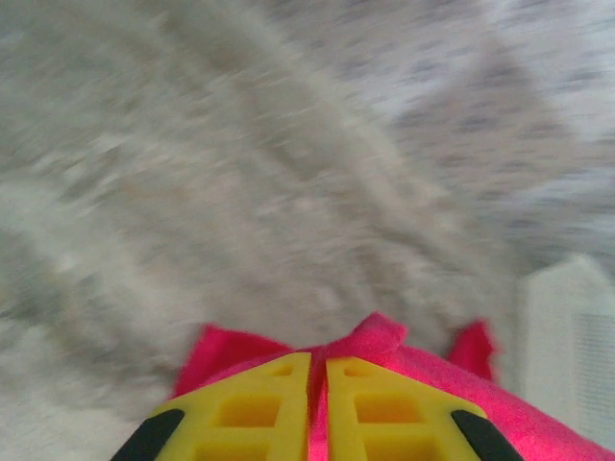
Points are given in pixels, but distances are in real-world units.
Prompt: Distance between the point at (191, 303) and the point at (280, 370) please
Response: 280 mm

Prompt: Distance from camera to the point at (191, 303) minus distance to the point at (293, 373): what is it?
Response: 261 mm more distance.

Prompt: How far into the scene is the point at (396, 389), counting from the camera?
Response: 71 mm or so.

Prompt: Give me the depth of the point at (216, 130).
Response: I'd estimate 386 mm.

